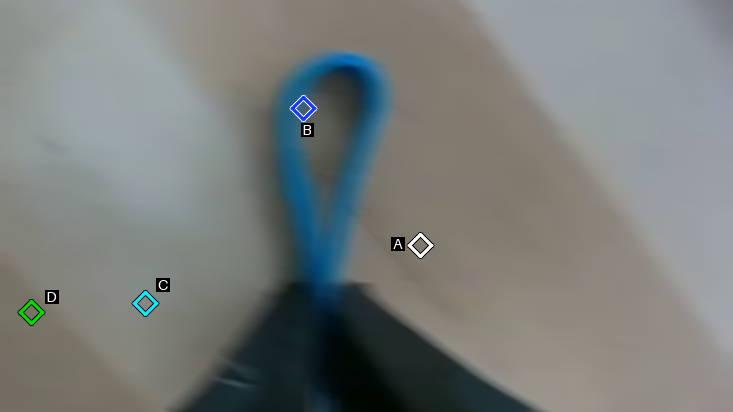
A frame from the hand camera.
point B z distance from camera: 0.106 m
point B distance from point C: 0.043 m
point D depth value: 0.101 m
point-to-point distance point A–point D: 0.069 m
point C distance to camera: 0.105 m
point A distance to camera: 0.113 m
